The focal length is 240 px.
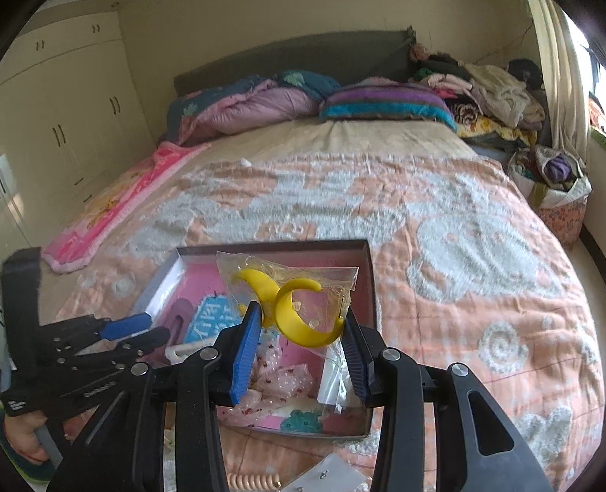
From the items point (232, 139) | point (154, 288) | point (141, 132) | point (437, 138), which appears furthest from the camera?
point (141, 132)

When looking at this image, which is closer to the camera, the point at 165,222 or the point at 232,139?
the point at 165,222

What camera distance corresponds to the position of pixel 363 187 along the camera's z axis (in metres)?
0.464

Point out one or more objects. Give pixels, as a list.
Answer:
- earring card [329, 480]

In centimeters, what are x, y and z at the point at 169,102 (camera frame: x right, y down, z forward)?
(-145.7, -158.1, 195.3)

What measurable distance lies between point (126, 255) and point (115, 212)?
353 mm

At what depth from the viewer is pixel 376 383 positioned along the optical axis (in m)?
0.067

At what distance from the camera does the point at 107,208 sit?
71.5 centimetres

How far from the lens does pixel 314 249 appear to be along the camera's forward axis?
1.023 ft

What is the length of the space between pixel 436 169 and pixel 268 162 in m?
0.447

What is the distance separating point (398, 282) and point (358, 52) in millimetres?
1861

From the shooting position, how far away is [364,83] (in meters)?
1.026

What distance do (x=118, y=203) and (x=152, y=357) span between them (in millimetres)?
762

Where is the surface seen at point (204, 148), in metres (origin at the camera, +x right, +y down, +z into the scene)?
(-0.497, -0.499, 1.066)

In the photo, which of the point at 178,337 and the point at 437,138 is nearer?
the point at 178,337

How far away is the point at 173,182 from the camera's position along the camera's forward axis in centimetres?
73.3

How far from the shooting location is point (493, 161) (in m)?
0.452

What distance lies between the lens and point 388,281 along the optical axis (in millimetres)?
275
